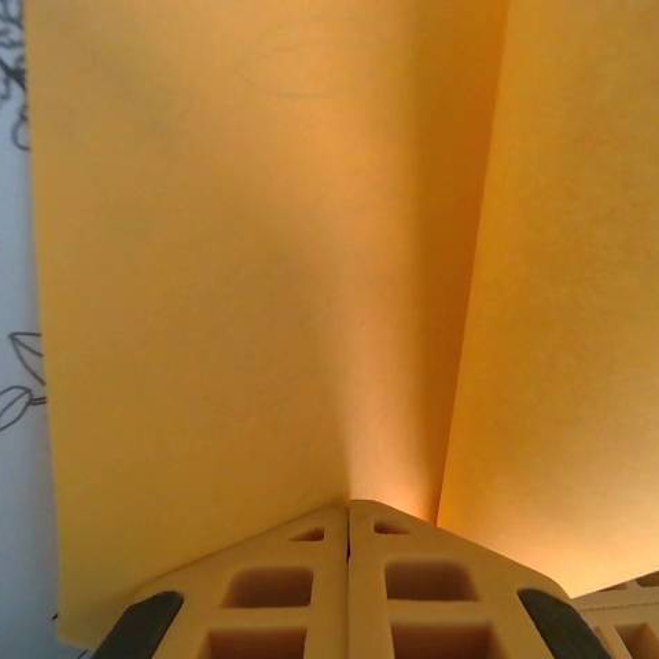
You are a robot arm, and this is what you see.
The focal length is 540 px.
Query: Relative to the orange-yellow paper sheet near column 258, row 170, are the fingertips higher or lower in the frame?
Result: lower
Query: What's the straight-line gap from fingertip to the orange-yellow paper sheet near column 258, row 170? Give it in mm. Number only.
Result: 63
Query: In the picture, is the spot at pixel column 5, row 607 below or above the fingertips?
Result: below
